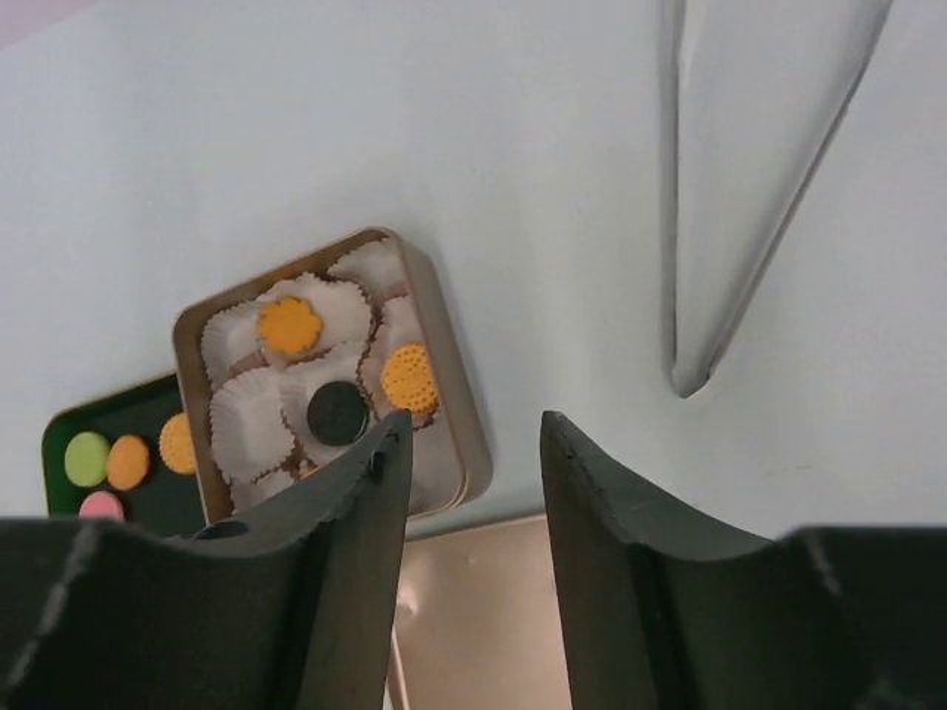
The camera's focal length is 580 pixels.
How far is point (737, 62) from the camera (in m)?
0.36
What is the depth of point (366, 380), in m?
0.39
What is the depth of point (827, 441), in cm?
32.8
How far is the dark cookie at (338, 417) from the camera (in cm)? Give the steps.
Real size ≈ 4.5 cm
Opposite edges: (338, 380), (338, 445)
Size in the image = 445 − 380 = 65 px
Distance from the camera = focal length × real size ÷ size in the image = 580 × 4.5 ÷ 65 = 40.2 cm
